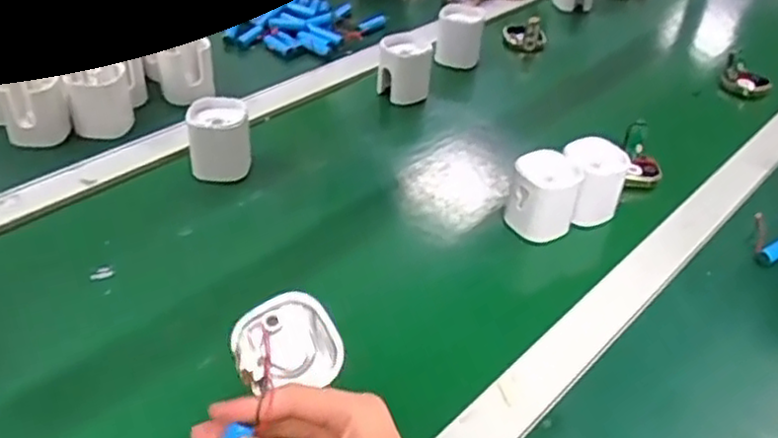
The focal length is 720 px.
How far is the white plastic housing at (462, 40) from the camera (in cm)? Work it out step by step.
Endpoints: (459, 3), (459, 69)
True size ≈ 8.7 cm
Size in the image = 69 − 3 = 66 px
Distance = focal length × true size ÷ size in the image = 720 × 8.7 ÷ 66 = 94.9 cm
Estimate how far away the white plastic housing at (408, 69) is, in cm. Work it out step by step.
Endpoints: (404, 32), (404, 105)
True size ≈ 8.8 cm
Size in the image = 105 − 32 = 73 px
Distance = focal length × true size ÷ size in the image = 720 × 8.8 ÷ 73 = 86.8 cm
